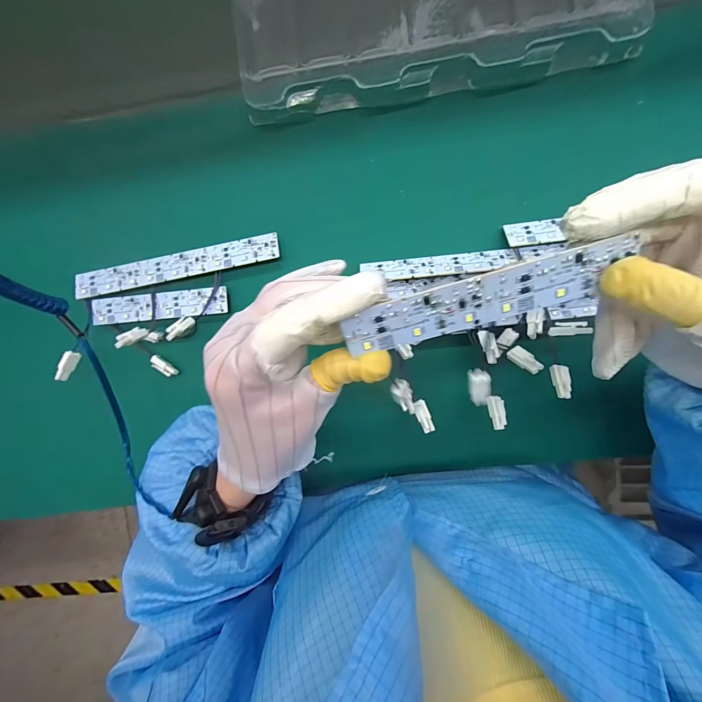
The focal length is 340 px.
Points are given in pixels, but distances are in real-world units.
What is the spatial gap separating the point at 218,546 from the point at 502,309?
227 mm

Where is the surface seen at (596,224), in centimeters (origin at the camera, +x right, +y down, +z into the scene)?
(9.6, -4.9, 13.4)

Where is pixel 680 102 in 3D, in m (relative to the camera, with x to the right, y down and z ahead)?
(0.557, -0.420, 0.580)

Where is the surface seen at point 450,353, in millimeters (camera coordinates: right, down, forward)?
(95, 3, 330)

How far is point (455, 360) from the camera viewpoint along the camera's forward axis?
0.331 m

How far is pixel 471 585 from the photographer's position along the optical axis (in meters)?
0.176

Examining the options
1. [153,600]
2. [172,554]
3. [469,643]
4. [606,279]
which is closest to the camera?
[606,279]

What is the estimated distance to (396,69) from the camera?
269 mm

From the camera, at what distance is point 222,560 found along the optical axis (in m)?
0.222

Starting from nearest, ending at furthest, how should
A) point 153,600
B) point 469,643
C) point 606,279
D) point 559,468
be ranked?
point 606,279 < point 469,643 < point 153,600 < point 559,468

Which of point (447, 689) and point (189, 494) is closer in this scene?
point (447, 689)

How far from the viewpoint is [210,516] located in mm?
215

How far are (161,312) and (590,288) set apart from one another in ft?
1.052

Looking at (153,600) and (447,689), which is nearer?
(447,689)

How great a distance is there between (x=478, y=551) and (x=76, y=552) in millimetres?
2060

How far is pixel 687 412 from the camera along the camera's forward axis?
0.191m

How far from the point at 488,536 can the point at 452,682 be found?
0.070m

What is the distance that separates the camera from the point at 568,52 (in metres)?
0.267

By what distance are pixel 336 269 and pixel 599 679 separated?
21.9cm

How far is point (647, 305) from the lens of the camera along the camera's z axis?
140mm

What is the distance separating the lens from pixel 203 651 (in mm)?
230

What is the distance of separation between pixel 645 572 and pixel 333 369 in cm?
21.4

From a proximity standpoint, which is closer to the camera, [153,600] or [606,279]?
[606,279]
